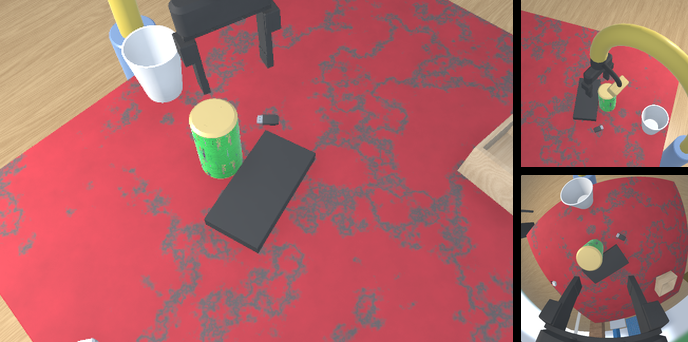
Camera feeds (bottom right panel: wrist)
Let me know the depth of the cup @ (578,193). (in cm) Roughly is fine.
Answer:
18
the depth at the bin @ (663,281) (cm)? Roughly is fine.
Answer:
30
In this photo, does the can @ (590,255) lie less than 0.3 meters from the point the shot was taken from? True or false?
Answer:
True.
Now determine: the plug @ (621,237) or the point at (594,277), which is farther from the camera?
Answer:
point at (594,277)
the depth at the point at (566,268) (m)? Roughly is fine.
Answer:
0.33
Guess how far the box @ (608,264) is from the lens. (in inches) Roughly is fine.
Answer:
12
